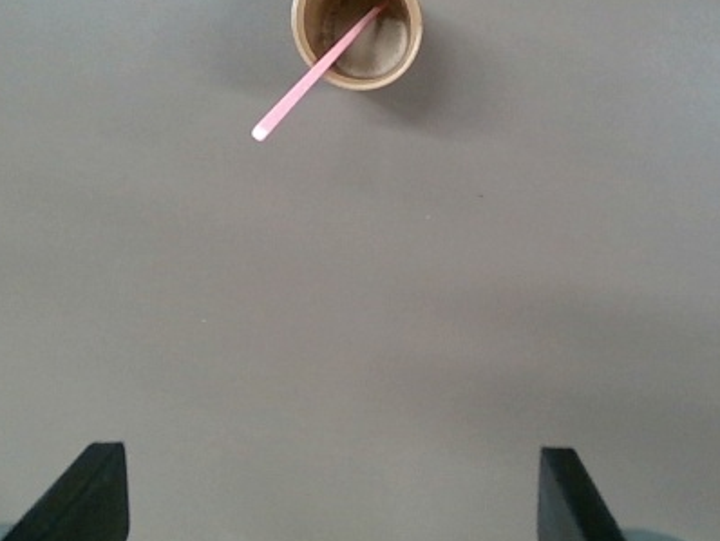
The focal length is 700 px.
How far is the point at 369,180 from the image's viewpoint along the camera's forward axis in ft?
1.881

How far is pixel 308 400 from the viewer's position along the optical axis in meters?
0.629

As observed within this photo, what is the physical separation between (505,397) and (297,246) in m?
0.224

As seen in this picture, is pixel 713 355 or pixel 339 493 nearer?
pixel 713 355

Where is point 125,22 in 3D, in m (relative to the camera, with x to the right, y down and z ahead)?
(-0.187, -0.197, 0.548)

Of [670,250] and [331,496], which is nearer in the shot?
[670,250]

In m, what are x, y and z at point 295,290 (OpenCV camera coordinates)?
(-0.054, 0.016, 0.602)

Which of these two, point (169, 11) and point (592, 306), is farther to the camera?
point (592, 306)

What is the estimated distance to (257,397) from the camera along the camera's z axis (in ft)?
2.068

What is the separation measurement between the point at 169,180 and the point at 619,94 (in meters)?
0.374

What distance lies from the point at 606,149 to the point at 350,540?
0.418 m

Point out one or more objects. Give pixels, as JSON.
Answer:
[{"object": "chopstick", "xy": [315, 78]}, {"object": "tan cup", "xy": [357, 22]}]

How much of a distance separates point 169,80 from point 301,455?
34.4cm

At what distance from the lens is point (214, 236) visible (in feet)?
1.943

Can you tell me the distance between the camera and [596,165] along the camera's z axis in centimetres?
56.1

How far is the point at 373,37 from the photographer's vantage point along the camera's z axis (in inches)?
20.94

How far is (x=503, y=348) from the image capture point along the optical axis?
60.7cm

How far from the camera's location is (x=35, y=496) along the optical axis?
0.668m
